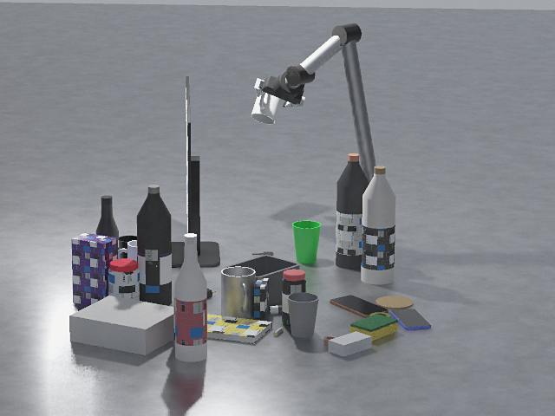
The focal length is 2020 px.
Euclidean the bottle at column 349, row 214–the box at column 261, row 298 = 0.50 meters
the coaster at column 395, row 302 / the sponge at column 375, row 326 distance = 0.28 meters
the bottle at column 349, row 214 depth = 5.47 meters
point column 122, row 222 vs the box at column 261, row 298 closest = the box at column 261, row 298
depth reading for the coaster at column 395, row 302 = 5.23 meters
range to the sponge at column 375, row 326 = 4.95 meters
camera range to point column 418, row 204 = 6.17 meters
